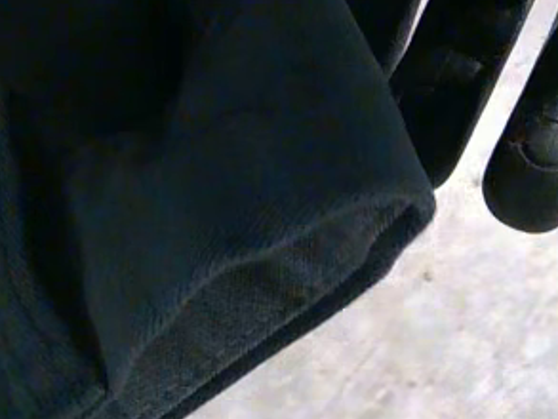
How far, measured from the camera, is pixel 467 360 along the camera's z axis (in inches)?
24.63

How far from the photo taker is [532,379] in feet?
2.083

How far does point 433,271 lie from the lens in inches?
25.84

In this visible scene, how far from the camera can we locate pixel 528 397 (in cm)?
62.6

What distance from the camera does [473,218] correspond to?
2.280ft

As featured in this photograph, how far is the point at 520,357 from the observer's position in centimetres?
64.2

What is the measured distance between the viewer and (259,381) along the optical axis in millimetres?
572

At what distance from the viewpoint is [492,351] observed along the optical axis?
63.6 cm

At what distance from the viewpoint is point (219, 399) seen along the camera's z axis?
55.9cm

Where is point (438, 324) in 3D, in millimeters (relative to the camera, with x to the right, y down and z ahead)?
(136, 98, 633)
